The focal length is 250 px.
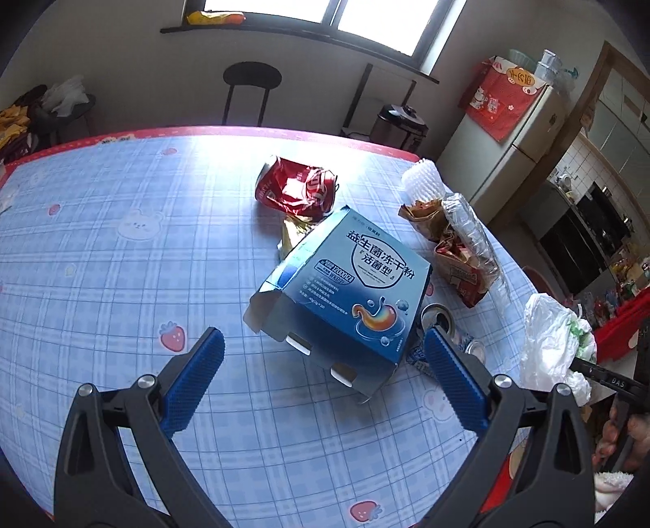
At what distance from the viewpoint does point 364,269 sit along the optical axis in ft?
0.766

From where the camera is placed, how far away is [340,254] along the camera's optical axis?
235mm

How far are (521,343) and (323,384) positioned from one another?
326 millimetres

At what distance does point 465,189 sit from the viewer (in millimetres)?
1479

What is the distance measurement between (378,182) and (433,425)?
38.9 cm

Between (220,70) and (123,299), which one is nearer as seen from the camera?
(123,299)

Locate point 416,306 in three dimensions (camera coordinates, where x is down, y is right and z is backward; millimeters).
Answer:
(43, 86, -226)

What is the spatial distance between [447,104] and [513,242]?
1.693 meters

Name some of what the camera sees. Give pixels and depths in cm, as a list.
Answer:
- opened blue carton [349, 293]: 21.4 cm
- opened can [437, 317]: 24.5 cm
- crushed red can [297, 189]: 31.1 cm
- blue checked tablecloth [122, 252]: 21.1 cm
- black stool [252, 74]: 76.5 cm
- white foam sleeve [423, 183]: 38.4 cm

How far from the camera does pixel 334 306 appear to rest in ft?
0.663

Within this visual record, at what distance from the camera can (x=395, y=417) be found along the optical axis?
7.80 inches

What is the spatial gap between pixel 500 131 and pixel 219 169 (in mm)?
1601

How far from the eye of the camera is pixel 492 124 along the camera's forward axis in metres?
1.150

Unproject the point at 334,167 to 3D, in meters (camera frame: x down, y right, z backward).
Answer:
(-0.163, 0.016, -0.418)

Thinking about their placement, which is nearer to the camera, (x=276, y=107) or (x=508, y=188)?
(x=276, y=107)

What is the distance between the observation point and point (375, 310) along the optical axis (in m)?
0.211

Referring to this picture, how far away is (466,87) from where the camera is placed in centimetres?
125.3
